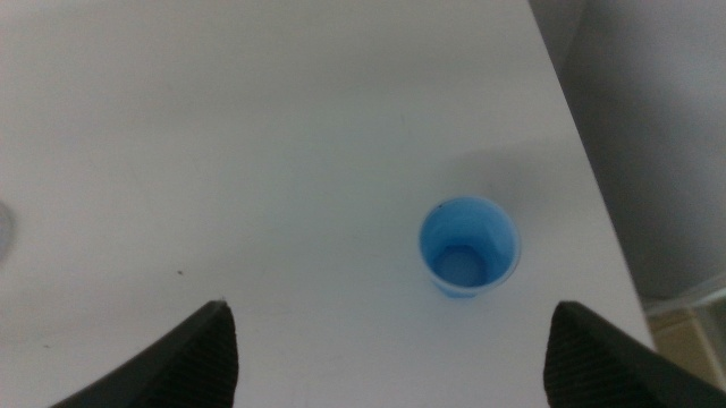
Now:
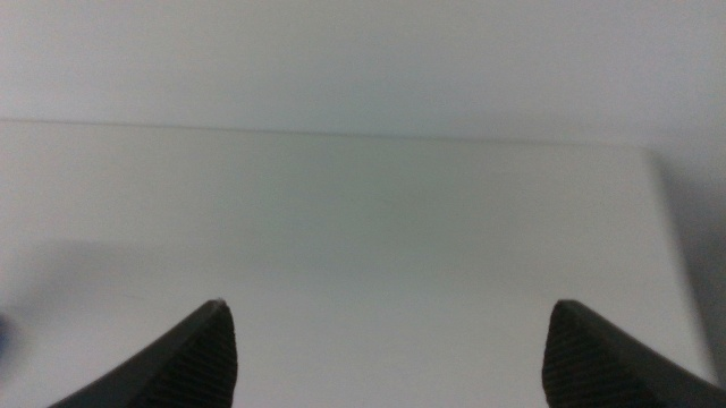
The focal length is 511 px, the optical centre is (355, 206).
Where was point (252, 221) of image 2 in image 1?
[165, 71]
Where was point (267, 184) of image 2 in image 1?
[168, 34]
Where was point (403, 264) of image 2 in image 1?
[306, 77]
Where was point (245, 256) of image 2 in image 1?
[168, 103]
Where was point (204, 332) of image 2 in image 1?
on the gripper
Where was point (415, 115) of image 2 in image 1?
out of view
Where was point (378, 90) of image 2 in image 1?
out of view
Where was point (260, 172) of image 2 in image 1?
[159, 25]
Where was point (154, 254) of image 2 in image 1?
[86, 121]
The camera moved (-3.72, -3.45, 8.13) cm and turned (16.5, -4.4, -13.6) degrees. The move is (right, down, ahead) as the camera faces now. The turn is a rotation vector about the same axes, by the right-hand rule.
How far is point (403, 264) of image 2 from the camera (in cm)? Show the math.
In image 1: (306, 77)
Lens distortion: small
With the camera's turn undone = (306, 77) rotated by (-16.5, 4.4, 13.6) degrees = (360, 223)
Disparity in x = 360 − 403 = -43 px
Pixels from centre = 360 − 355 = 5 px
Depth = (focal length × move right − pixels from centre × move ahead) ÷ disparity = (511 × (-3.72) − 5 × 8.13) ÷ (-43) = (-1900.92 − 40.65) ÷ (-43) = -1941.57 ÷ (-43) = 45.2 cm
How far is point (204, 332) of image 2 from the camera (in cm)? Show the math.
In image 1: it moves with the camera, so can't triangulate
Depth ≈ 10.0 cm
